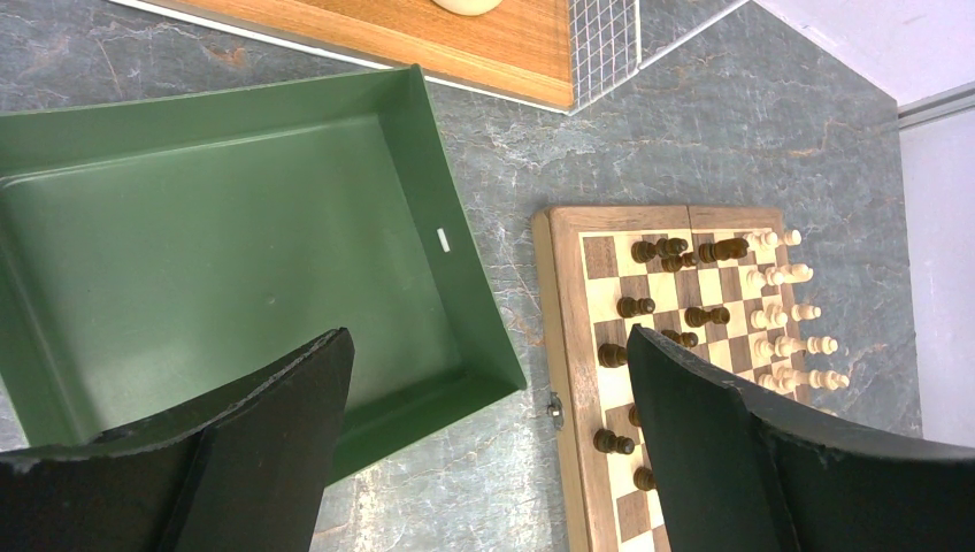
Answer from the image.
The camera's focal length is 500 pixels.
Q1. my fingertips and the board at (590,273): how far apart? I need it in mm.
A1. About 217 millimetres straight-line.

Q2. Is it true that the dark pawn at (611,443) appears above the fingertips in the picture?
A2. No.

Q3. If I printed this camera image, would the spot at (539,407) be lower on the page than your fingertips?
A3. Yes.

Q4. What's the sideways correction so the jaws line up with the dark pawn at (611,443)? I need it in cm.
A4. My estimate is 7.9 centimetres right.

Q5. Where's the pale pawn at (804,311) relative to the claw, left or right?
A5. Looks like right.

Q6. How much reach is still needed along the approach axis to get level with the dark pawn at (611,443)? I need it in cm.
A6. 4.4 centimetres in the pointing direction.

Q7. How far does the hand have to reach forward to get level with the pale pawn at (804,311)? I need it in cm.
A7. About 17.1 centimetres, forward only.

